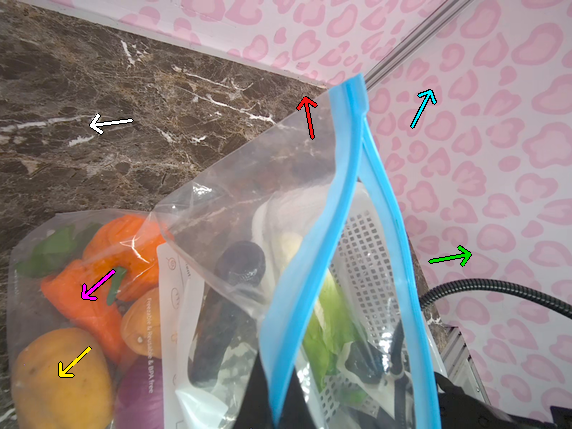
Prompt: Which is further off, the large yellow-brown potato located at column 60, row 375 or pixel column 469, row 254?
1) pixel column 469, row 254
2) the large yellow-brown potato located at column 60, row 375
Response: 1

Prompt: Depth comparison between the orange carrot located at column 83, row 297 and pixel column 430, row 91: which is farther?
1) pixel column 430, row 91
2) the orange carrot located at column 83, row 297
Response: 1

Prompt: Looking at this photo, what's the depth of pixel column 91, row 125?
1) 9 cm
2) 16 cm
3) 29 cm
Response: 3

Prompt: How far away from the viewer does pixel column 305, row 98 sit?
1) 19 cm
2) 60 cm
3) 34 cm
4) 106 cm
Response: 2

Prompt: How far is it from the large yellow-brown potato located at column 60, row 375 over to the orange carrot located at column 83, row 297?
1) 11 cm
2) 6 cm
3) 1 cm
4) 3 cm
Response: 2

